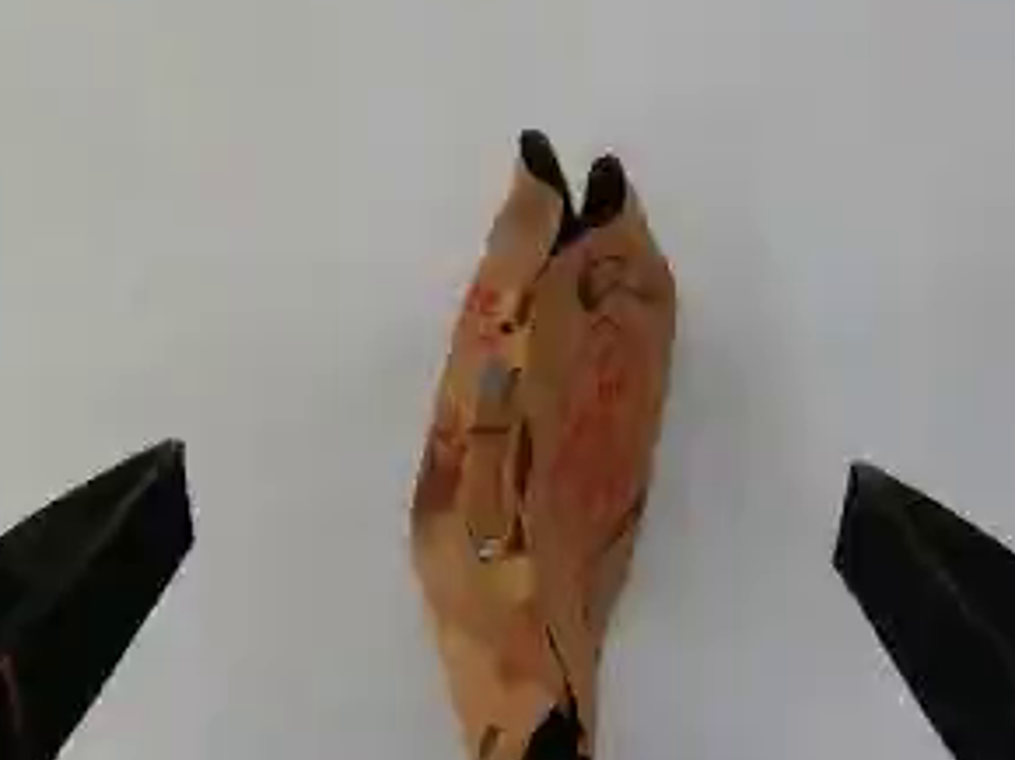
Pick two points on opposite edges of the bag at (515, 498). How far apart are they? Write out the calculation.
True size ≈ 18.5 cm
Edges: (414, 480), (638, 521)
Size in pixels = sqrt((638 - 414)^2 + (521 - 480)^2) = 228 px
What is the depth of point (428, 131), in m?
0.786
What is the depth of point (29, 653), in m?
0.124
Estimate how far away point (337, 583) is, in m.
0.737
